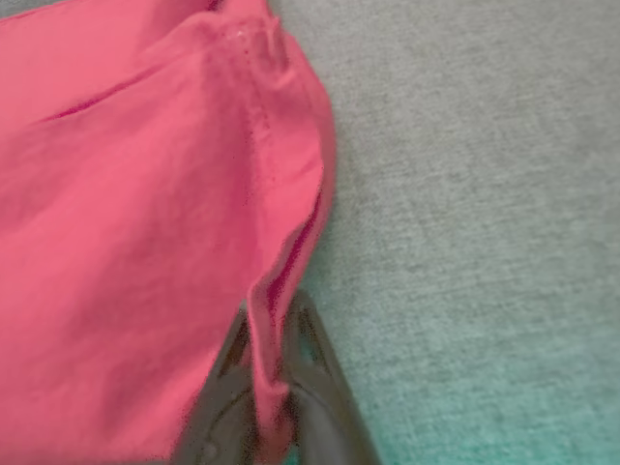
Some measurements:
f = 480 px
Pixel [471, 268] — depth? 0.103 m
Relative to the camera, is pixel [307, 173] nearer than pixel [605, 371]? Nope
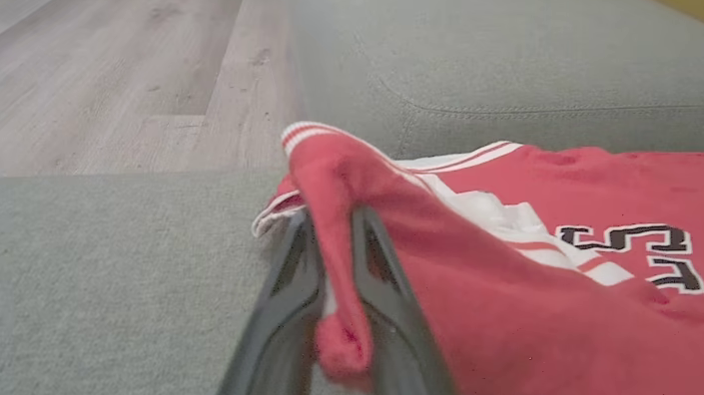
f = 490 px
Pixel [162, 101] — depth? 1.144 m
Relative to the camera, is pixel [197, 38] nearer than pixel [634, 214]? Nope
